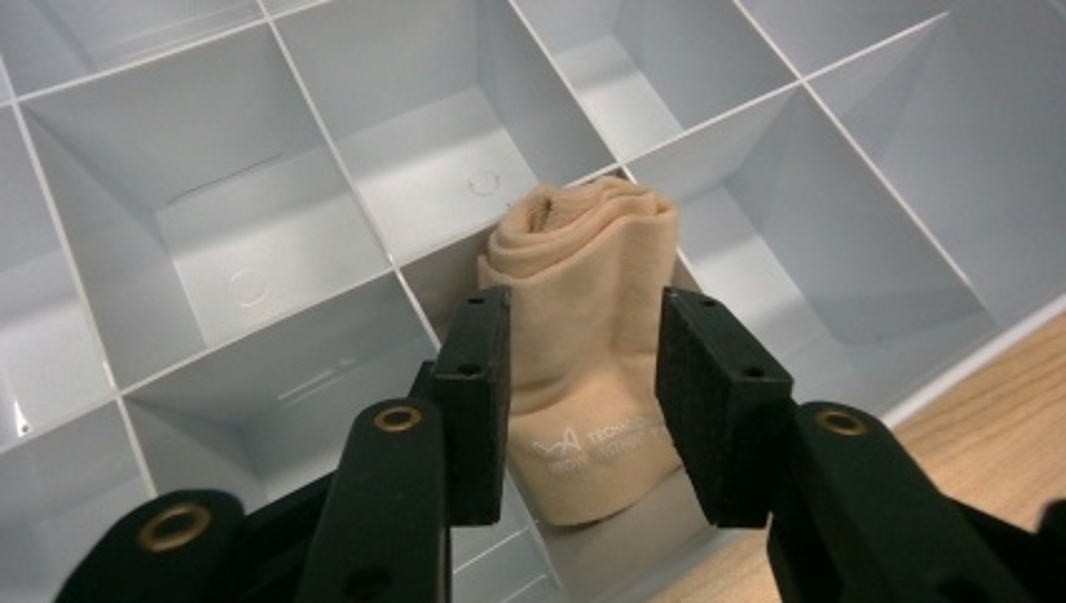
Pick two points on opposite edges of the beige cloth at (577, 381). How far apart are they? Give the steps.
True size ≈ 8.3 cm
Endpoints: (576, 187), (579, 521)
Apparent size = sqrt((579 - 576)^2 + (521 - 187)^2) = 334 px
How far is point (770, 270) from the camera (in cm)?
19.2
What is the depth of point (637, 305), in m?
0.127
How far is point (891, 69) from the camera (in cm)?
17.4
